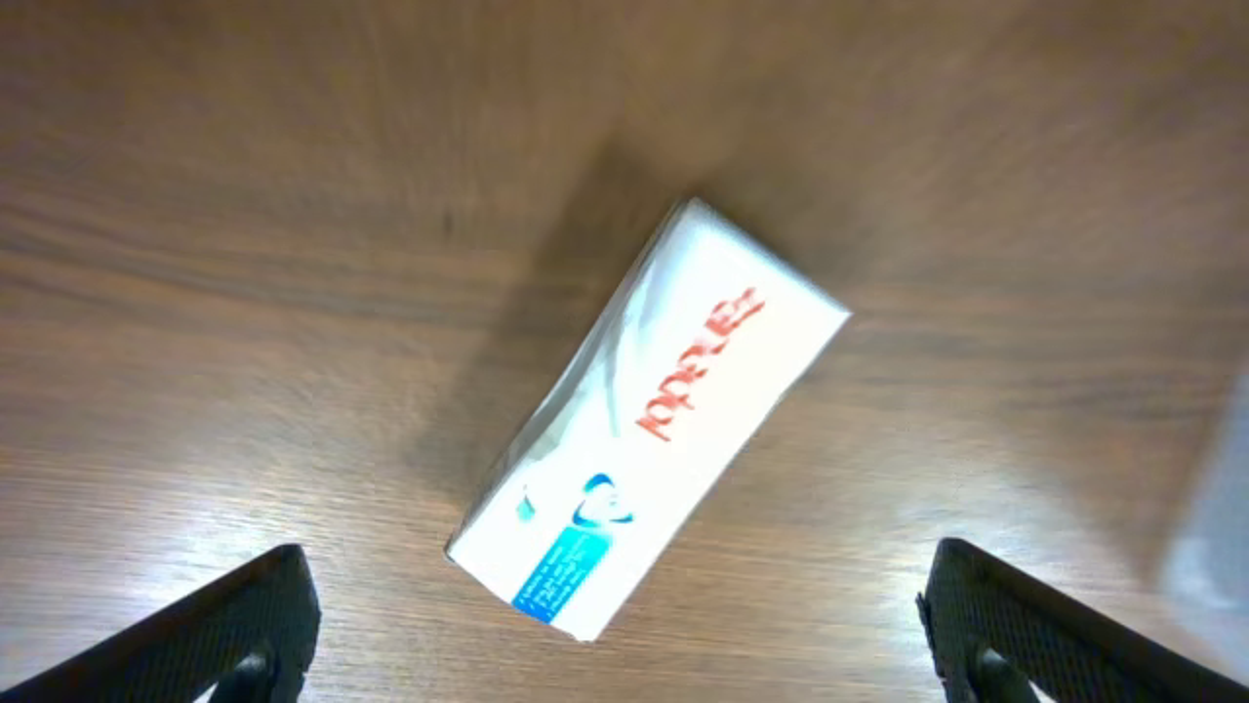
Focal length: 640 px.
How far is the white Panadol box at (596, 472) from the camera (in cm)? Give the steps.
Physical span ≈ 11.9 cm
Edges: (499, 597), (769, 253)
Apparent span = sqrt((769 - 499)^2 + (597 - 253)^2) = 437 px
Distance from the camera = focal length * physical span / apparent span = 640 * 11.9 / 437 = 17.4 cm
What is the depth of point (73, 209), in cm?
18.3
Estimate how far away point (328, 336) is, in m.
0.192
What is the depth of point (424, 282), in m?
0.188
